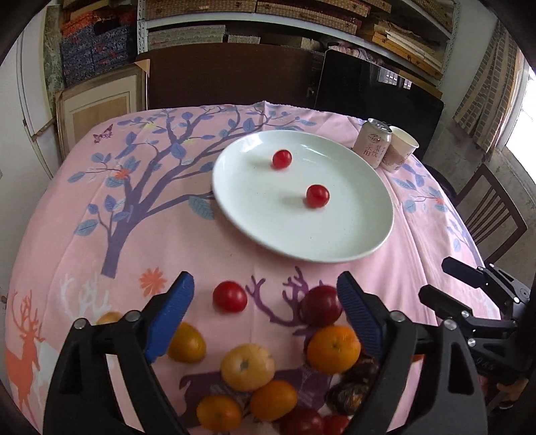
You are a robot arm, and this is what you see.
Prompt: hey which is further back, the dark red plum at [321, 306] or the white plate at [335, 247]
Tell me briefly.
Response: The white plate is further.

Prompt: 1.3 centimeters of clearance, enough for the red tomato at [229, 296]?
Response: nope

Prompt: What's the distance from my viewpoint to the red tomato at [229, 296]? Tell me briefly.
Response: 17 centimeters or so.

